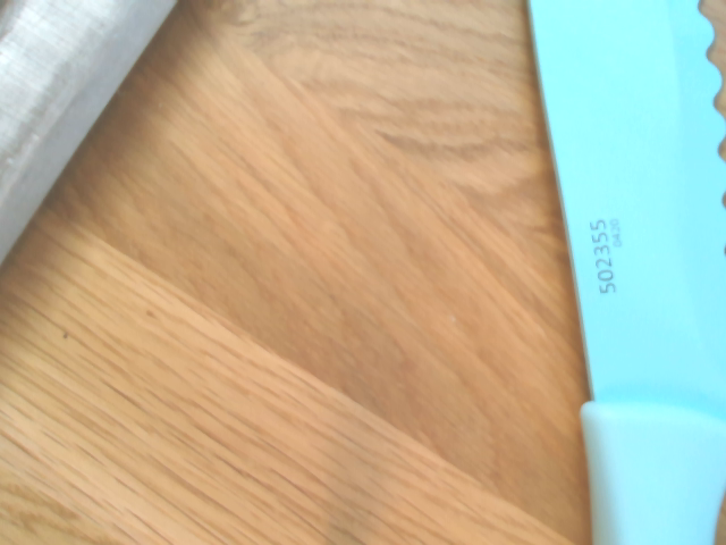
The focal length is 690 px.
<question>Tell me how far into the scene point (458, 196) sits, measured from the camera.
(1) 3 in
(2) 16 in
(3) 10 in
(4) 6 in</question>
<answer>(4) 6 in</answer>
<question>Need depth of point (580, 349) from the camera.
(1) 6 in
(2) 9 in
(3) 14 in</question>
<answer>(1) 6 in</answer>
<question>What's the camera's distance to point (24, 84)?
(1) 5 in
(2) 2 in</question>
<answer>(1) 5 in</answer>
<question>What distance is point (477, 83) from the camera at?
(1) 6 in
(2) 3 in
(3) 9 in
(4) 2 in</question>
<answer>(1) 6 in</answer>
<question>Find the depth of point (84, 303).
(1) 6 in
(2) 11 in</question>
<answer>(1) 6 in</answer>
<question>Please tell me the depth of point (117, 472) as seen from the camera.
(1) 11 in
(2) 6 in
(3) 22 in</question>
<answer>(2) 6 in</answer>
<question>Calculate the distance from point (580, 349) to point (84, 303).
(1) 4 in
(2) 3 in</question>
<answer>(1) 4 in</answer>
